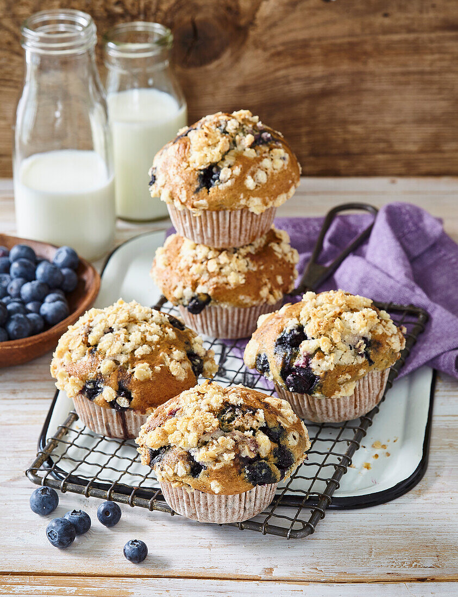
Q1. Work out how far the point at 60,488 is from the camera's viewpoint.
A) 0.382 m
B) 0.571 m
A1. B

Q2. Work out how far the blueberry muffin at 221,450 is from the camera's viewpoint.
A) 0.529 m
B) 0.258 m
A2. A

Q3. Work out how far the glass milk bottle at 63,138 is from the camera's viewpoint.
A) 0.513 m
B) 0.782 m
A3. B

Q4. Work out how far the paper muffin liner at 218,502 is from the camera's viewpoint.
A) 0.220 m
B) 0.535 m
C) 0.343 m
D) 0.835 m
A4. B

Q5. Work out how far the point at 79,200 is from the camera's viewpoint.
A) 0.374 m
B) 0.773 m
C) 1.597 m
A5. B

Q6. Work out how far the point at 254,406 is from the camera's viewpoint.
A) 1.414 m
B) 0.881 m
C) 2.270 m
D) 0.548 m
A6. D

